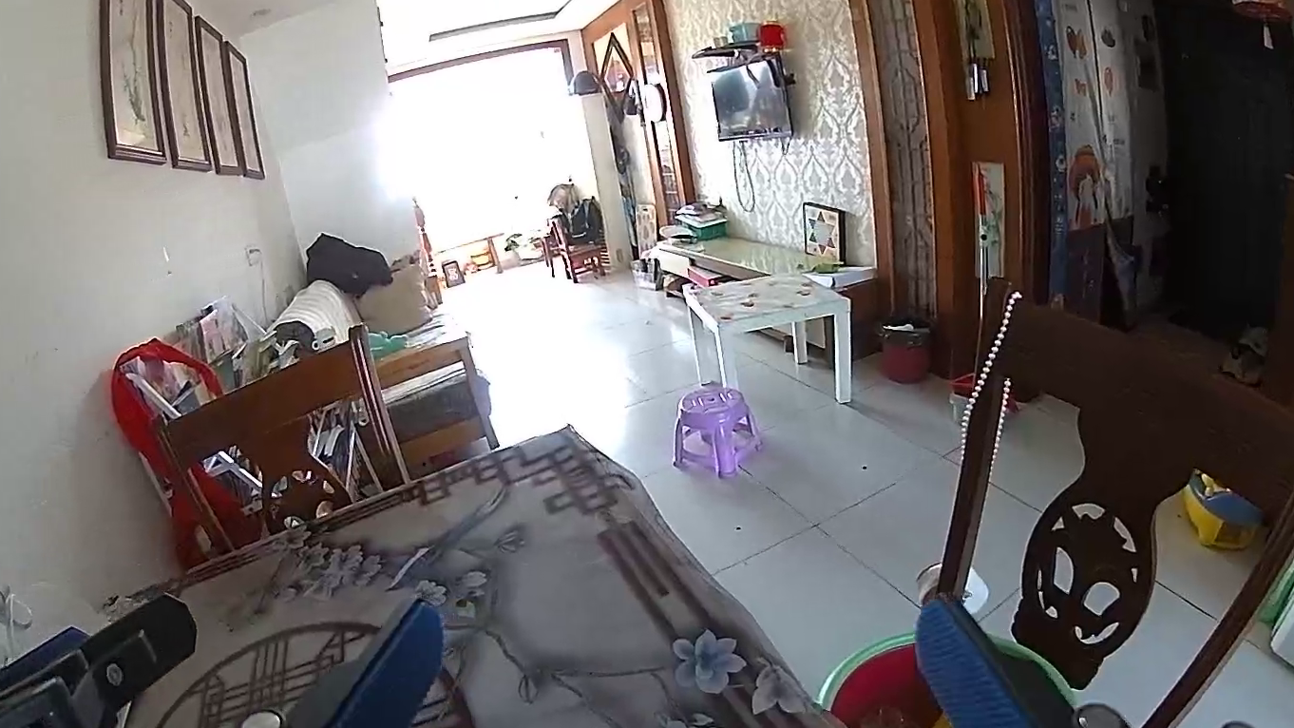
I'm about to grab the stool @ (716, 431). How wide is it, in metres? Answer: about 0.302 metres
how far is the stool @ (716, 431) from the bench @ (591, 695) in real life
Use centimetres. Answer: about 160.4 centimetres
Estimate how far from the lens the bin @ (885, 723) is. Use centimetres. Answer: about 52.0 centimetres
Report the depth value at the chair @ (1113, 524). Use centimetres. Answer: about 45.9 centimetres
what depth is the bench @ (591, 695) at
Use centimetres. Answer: about 42.7 centimetres
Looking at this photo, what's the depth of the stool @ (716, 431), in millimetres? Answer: about 2004 millimetres
